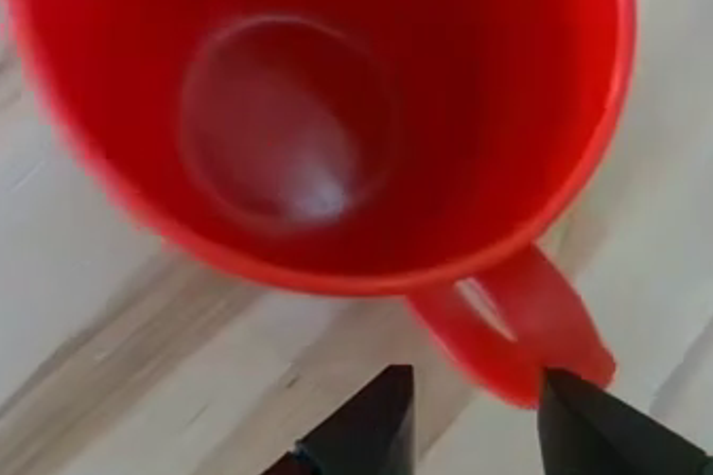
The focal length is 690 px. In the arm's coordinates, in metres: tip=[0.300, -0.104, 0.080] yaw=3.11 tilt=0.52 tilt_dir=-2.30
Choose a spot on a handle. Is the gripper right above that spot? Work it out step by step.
Handle: at (527, 289)
Spot straight below the gripper: (355, 362)
Error right in the picture ~ 0.011 m
Error up in the picture ~ 0.017 m
Picture right, in the arm's axes = (cos(yaw), sin(yaw)) = (cos(3.11), sin(3.11)) = (-1.000, 0.032)
Picture up, in the arm's axes = (-sin(yaw), cos(yaw)) = (-0.032, -1.000)
Move = error right * picture right + error up * picture up = 0.011 * (-1.000, 0.032) + 0.017 * (-0.032, -1.000) = (-0.012, -0.017) m
Goal = tip + move = (0.300, -0.104) + (-0.012, -0.017) = (0.288, -0.121) m
Distance to move = sqrt((-0.012)**2 + (-0.017)**2) = 0.021 m
Lined up (within 0.02 m)? 0.021 >= 0.02, so no
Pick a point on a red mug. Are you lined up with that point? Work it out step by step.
Red mug: at (329, 58)
Spot straight below the gripper: (355, 362)
Error right in the picture ~ -0.010 m
Error up in the picture ~ 0.076 m
Picture right, in the arm's axes = (cos(yaw), sin(yaw)) = (cos(3.11), sin(3.11)) = (-1.000, 0.032)
Picture up, in the arm's axes = (-sin(yaw), cos(yaw)) = (-0.032, -1.000)
Move = error right * picture right + error up * picture up = -0.010 * (-1.000, 0.032) + 0.076 * (-0.032, -1.000) = (0.008, -0.076) m
Goal = tip + move = (0.300, -0.104) + (0.008, -0.076) = (0.308, -0.180) m
Distance to move = sqrt(0.008**2 + (-0.076)**2) = 0.076 m
Lined up (within 0.02 m)? 0.076 >= 0.02, so no
